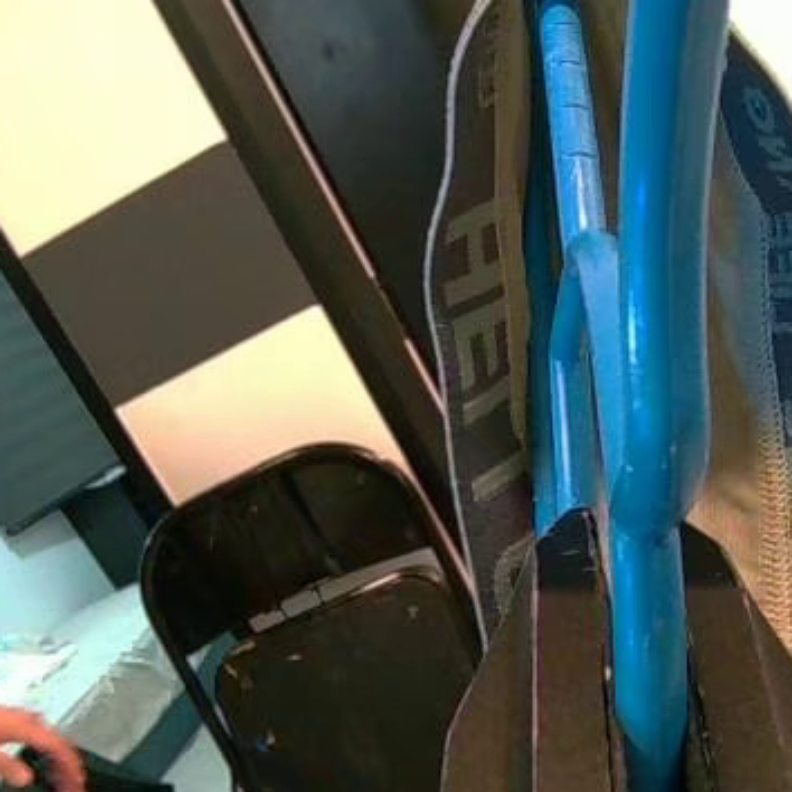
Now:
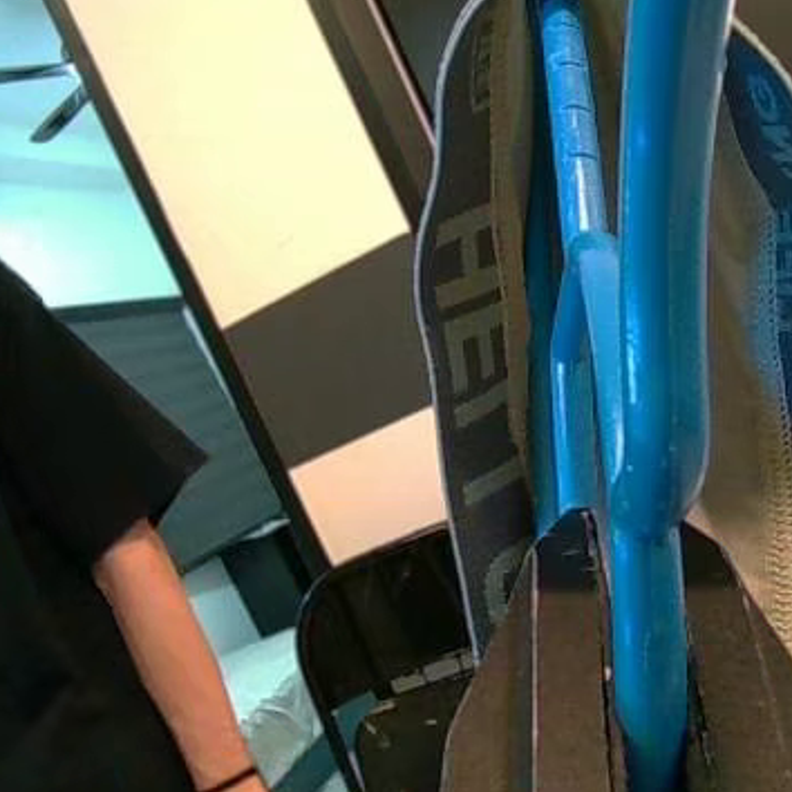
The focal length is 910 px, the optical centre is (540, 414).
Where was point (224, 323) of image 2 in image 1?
[23, 254]
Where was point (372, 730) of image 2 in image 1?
[232, 672]
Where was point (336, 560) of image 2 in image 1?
[177, 500]
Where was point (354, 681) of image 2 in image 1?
[209, 622]
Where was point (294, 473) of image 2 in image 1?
[121, 411]
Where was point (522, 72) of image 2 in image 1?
moved
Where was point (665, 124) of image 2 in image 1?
on the gripper
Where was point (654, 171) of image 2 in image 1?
on the gripper
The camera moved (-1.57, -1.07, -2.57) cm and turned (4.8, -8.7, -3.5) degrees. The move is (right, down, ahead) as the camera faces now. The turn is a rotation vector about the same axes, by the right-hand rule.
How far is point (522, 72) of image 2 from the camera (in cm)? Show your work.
Match in image 1: it moved, so can't triangulate
Estimated depth ≈ 14.1 cm
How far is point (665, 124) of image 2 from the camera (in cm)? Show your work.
Match in image 1: it moves with the camera, so can't triangulate
Estimated depth ≈ 6.4 cm
